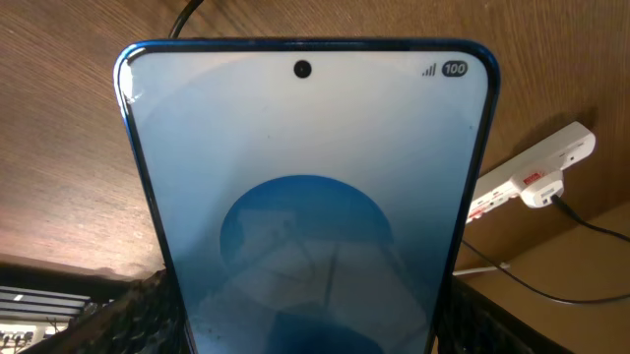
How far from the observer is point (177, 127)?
67 millimetres

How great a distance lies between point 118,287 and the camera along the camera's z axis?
0.395 meters

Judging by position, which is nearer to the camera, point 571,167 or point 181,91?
point 181,91

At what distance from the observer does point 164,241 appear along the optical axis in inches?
3.14

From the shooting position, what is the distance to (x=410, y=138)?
0.066 m

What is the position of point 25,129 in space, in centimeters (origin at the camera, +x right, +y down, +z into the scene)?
(-20.6, -3.4, 22.4)

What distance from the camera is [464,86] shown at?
0.061 metres

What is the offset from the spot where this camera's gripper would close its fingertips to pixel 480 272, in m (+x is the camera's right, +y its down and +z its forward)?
(0.386, 0.188, 0.644)

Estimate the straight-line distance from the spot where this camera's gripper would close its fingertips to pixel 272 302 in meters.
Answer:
0.014

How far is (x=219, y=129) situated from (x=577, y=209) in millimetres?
760

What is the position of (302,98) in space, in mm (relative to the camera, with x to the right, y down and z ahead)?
(-3, -16, 64)

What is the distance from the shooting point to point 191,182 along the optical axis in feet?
0.237

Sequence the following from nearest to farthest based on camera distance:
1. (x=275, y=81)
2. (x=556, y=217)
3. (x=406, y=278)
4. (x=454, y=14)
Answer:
(x=275, y=81) < (x=406, y=278) < (x=454, y=14) < (x=556, y=217)

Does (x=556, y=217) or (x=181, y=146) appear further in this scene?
(x=556, y=217)

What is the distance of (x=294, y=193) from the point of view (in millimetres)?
73

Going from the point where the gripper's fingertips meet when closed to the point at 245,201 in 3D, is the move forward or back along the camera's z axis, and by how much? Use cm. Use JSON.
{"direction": "back", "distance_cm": 2.1}

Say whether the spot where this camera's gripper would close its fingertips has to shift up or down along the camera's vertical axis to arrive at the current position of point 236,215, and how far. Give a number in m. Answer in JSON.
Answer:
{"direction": "up", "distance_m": 0.025}

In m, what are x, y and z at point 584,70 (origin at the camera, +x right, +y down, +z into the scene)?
(0.279, -0.112, 0.328)

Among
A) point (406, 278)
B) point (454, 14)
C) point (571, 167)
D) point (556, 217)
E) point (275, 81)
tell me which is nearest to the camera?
point (275, 81)

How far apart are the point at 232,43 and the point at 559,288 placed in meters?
0.828

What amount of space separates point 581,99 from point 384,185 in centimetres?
42.1

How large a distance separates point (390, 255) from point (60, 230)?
1.135ft

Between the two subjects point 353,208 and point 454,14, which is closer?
point 353,208

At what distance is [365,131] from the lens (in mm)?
66

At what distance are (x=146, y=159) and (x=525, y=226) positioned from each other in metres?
0.696

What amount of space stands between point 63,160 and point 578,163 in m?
0.635

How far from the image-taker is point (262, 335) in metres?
0.093
